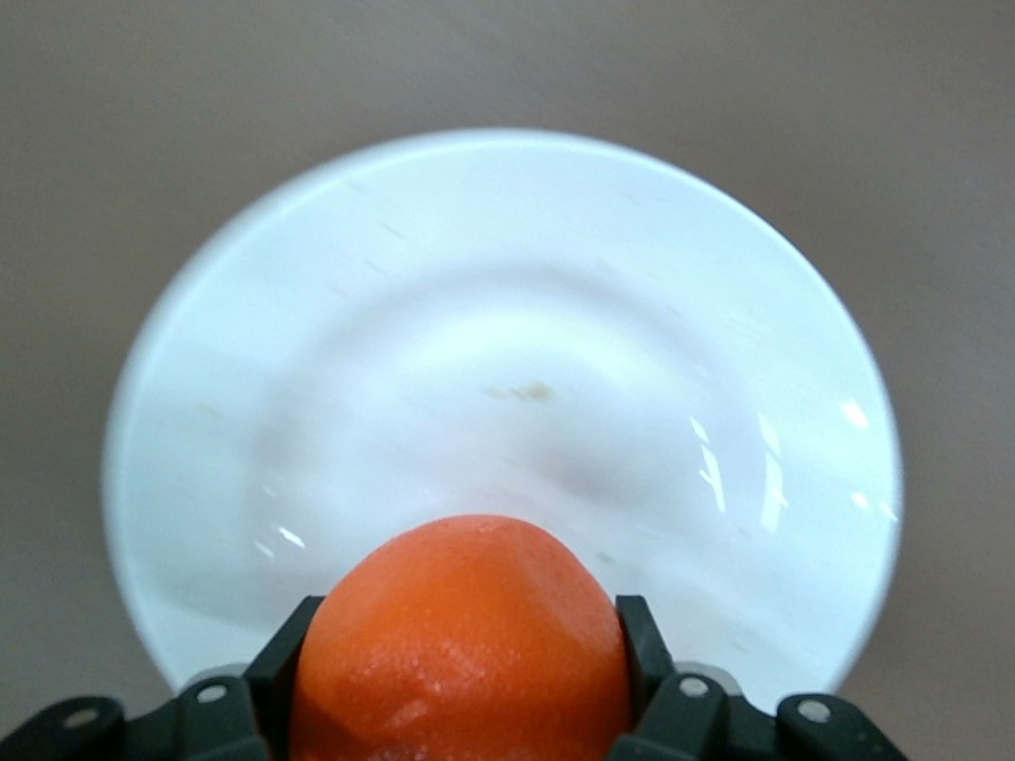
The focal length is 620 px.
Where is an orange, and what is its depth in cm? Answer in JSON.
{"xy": [470, 641], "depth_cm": 11.1}
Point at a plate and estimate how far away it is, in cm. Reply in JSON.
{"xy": [541, 328], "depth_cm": 18.7}
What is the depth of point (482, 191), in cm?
16.9
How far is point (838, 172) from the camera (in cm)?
18.5
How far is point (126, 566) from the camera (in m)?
0.187
